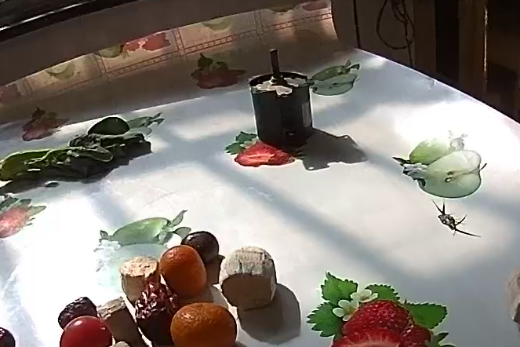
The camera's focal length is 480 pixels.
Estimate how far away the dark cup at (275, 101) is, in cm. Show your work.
Physical size ≈ 5.8 cm
Edges: (252, 106), (310, 96)
Size in pixels = √((310 − 252)² + (106 − 96)²) = 59 px
Depth = focal length × physical size / size in pixels = 480 × 5.8 / 59 = 47.2 cm
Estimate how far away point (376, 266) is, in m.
0.306
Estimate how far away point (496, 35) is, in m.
1.128
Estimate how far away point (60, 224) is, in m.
0.416
